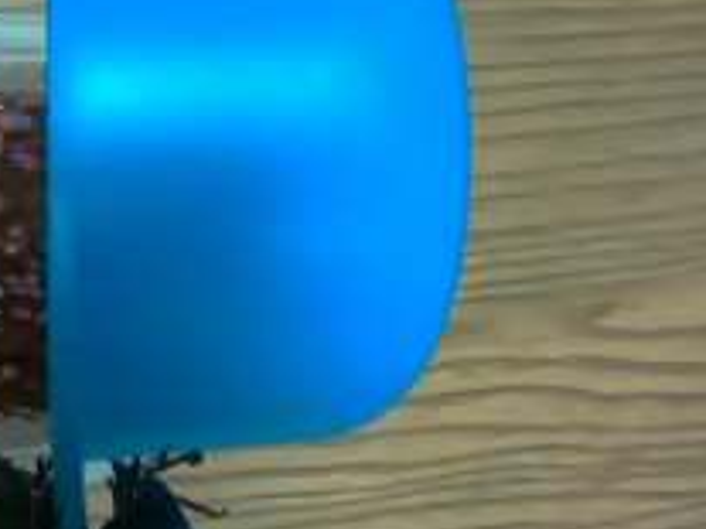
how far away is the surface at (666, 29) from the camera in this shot 0.435m
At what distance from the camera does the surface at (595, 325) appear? 0.414m
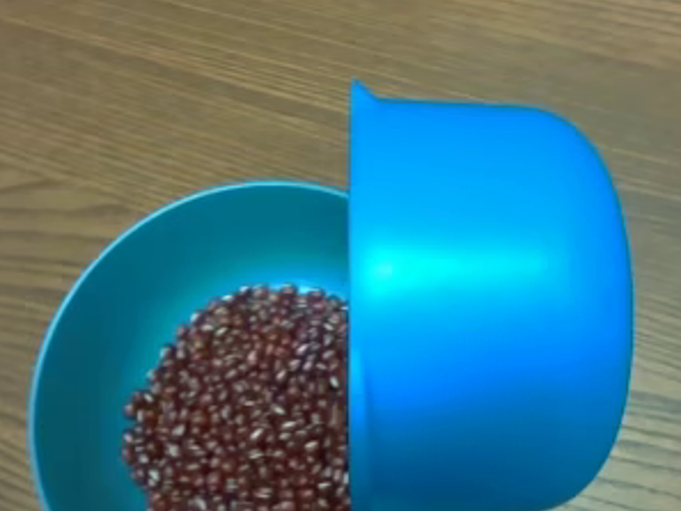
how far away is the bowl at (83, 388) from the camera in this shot 0.298m
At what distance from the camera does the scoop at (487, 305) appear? 0.083m
